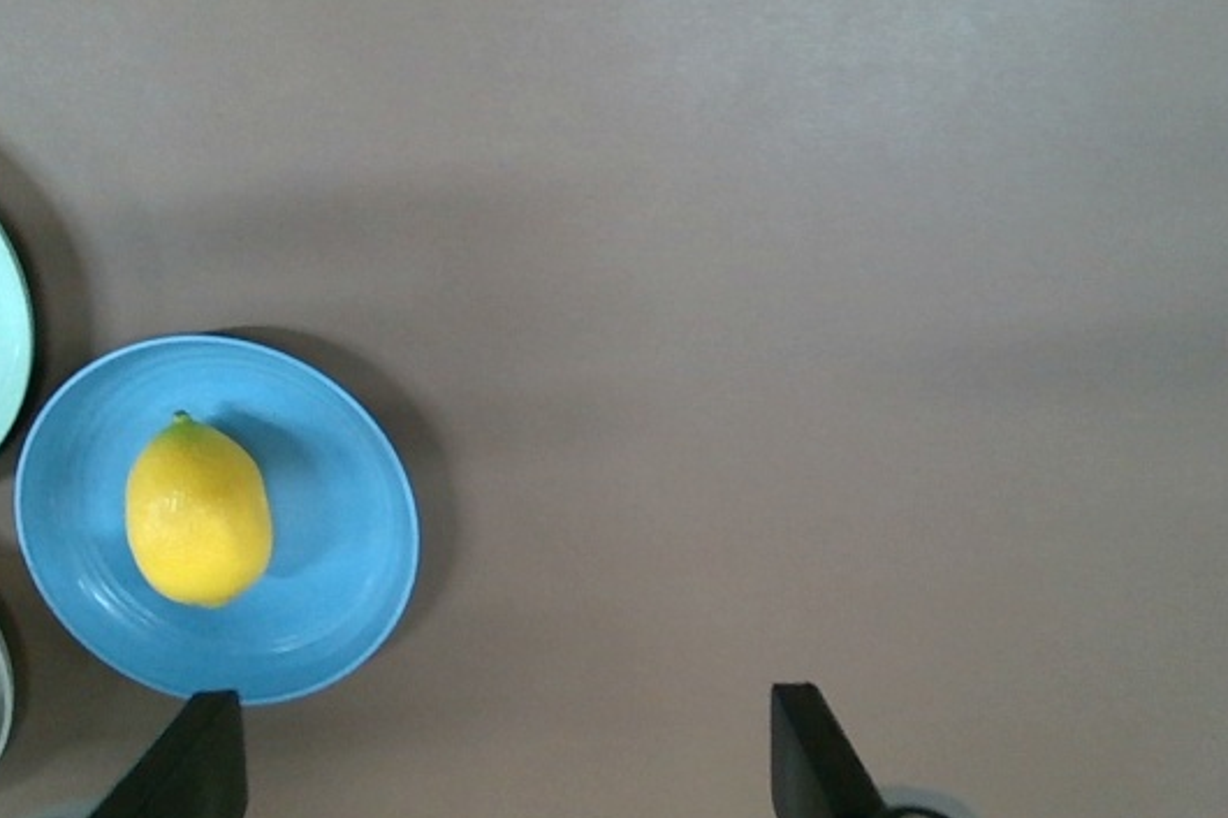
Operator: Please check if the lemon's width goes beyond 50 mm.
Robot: yes
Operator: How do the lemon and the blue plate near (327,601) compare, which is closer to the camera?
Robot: lemon
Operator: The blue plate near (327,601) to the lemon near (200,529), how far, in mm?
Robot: 92
